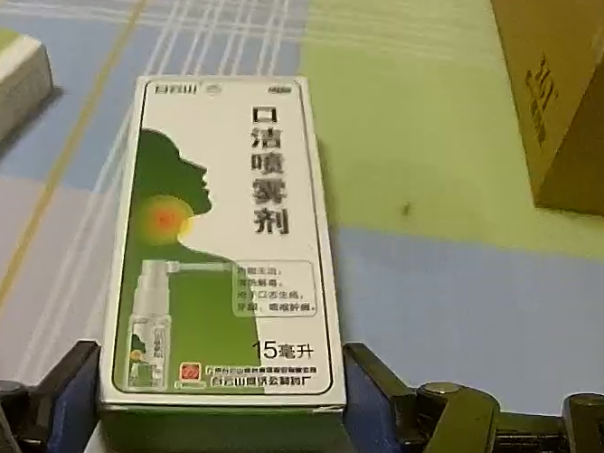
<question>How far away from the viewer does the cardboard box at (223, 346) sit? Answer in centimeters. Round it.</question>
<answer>13 cm</answer>
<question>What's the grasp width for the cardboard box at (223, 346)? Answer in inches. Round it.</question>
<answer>2 in</answer>
